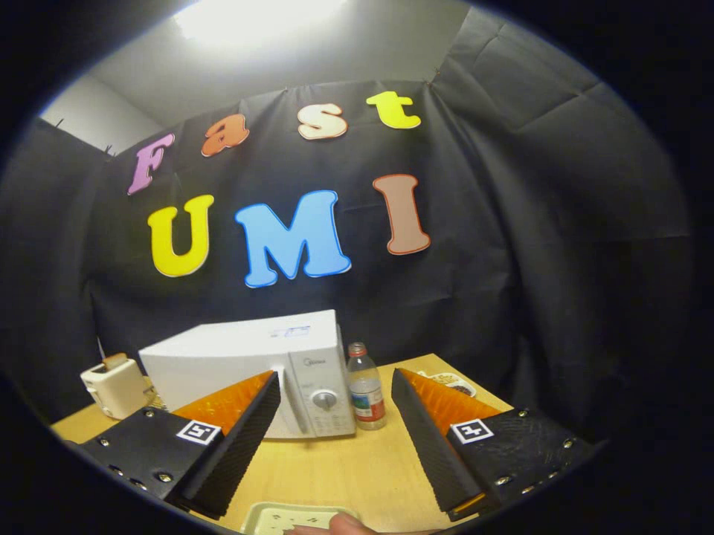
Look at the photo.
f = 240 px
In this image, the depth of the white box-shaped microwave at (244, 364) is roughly 0.316 m.
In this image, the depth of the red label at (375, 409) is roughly 0.366 m.
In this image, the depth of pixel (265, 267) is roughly 0.717 m.
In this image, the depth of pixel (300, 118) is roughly 0.777 m.
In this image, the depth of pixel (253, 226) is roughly 0.721 m.
